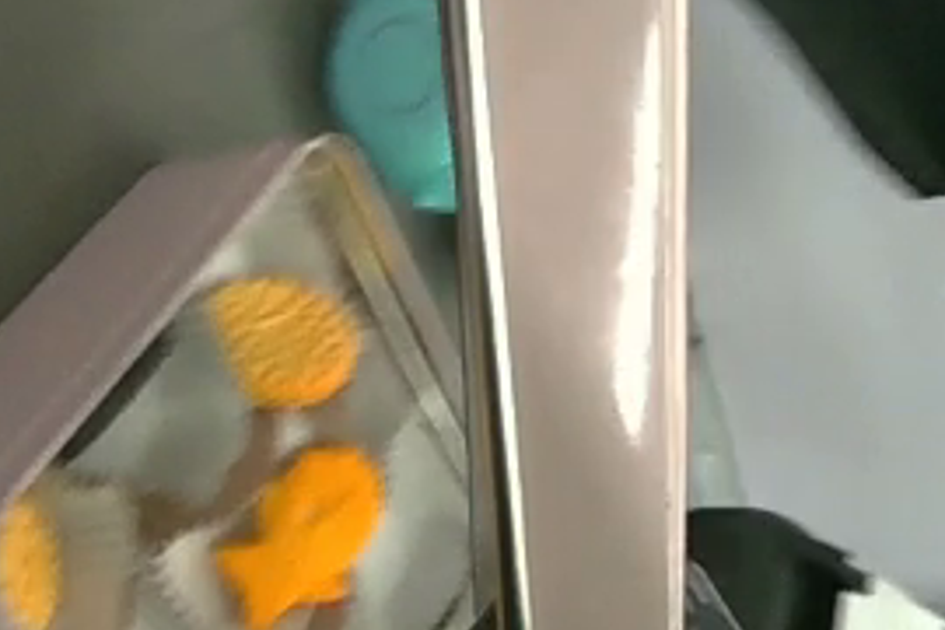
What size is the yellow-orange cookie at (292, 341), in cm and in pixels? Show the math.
Actual size ≈ 4.1 cm
Edges: (260, 277), (321, 399)
Size in pixels = √((321 - 260)² + (399 - 277)²) = 136 px
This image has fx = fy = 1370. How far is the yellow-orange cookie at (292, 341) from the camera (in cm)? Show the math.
Distance from the camera = focal length × actual size / size in pixels = 1370 × 4.1 / 136 = 41.3 cm
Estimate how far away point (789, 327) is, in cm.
80.7
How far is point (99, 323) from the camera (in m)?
0.340
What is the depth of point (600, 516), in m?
0.076
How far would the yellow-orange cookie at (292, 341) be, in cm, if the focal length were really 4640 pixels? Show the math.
Distance from the camera = focal length × actual size / size in pixels = 4640 × 4.1 / 136 = 139.9 cm
